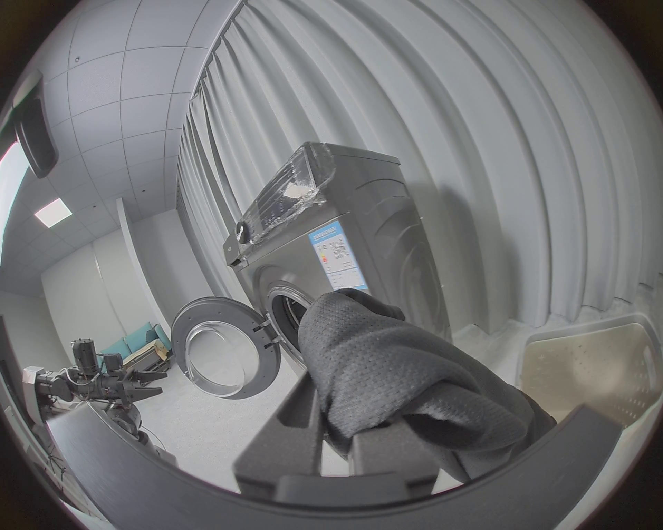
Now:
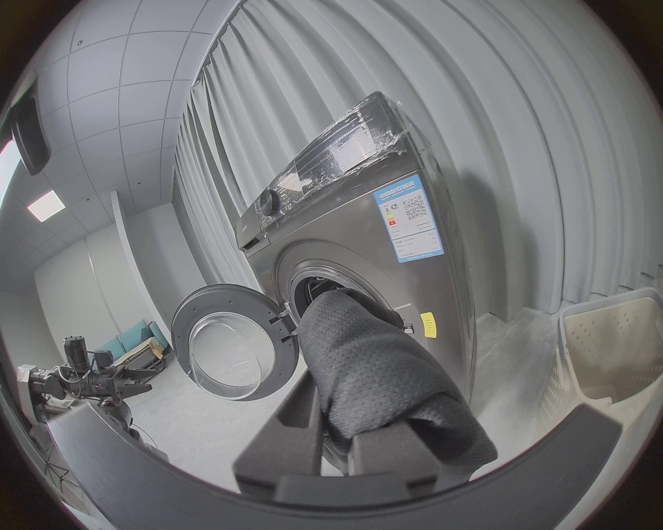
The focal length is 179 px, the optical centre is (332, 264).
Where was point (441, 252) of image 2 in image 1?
[365, 286]
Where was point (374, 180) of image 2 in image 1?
[308, 224]
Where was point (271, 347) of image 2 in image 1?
[255, 353]
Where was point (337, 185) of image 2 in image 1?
[284, 226]
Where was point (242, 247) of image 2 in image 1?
[230, 264]
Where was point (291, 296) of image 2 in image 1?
[270, 309]
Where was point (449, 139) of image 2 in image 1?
[426, 153]
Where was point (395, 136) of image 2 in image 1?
[315, 188]
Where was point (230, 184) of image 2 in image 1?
[228, 196]
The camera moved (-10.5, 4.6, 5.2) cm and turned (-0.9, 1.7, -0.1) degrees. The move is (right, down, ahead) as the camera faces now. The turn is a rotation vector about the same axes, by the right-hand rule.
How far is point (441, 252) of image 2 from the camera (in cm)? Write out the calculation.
Match in image 1: (365, 286)
Lens distortion: too large to triangulate
Estimated depth: about 21.7 cm
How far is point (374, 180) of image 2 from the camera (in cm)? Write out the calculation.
Match in image 1: (308, 224)
Lens distortion: too large to triangulate
Estimated depth: about 22.9 cm
